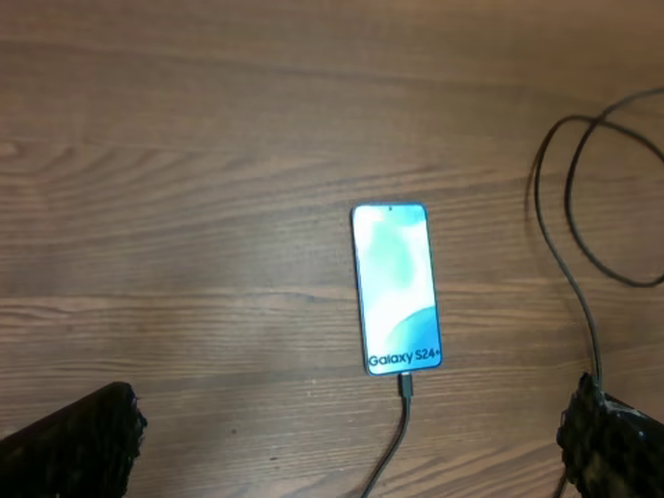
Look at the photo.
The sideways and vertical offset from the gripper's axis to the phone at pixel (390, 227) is 0.030 m right and 0.097 m down.
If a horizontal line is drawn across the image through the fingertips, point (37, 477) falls below it.
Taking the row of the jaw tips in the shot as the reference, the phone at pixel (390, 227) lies above it.
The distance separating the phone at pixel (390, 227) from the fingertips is 0.339 m.
